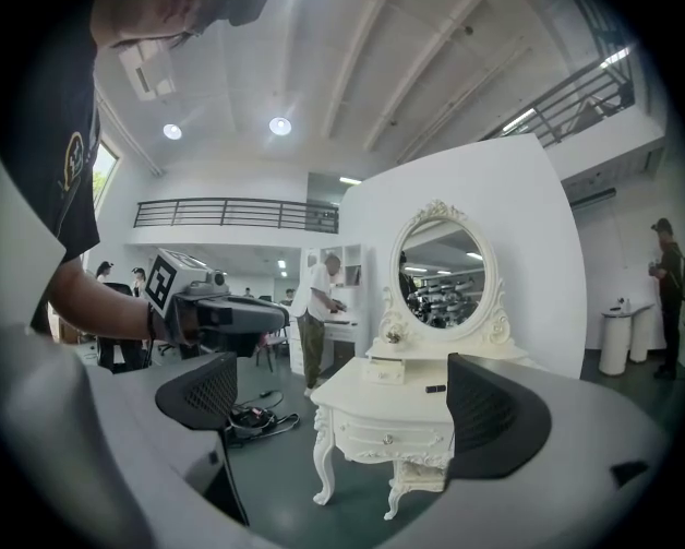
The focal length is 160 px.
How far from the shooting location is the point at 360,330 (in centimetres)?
219.0

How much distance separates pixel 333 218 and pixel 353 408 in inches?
165.37

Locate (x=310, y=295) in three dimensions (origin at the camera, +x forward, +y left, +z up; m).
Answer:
(1.732, 0.343, -0.221)

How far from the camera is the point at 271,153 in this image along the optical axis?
371.6 centimetres

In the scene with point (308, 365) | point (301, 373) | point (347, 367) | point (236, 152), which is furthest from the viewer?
point (236, 152)

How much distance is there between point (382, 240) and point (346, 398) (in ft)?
6.685

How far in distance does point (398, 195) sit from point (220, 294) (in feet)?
7.126

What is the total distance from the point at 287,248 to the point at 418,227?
342.9 centimetres

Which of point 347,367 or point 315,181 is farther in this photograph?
point 315,181

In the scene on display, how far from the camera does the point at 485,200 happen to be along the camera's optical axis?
2.788 ft

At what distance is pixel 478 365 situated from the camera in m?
0.051

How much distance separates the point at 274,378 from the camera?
2.066 metres

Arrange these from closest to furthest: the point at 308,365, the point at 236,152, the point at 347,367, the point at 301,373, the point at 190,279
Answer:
the point at 190,279
the point at 347,367
the point at 308,365
the point at 301,373
the point at 236,152

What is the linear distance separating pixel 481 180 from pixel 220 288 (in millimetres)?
1505

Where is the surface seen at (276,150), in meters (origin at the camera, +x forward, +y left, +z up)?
(3.673, 1.781, 3.377)

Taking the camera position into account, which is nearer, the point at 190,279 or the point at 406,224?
the point at 190,279

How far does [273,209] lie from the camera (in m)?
3.774

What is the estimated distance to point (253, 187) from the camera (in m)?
3.651

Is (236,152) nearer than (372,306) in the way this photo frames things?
No

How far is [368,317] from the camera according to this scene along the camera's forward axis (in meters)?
2.426

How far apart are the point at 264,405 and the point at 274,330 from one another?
6.510ft

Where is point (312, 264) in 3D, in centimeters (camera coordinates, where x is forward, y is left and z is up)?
(259.2, 47.7, 15.6)

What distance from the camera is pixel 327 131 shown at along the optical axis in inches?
138.23
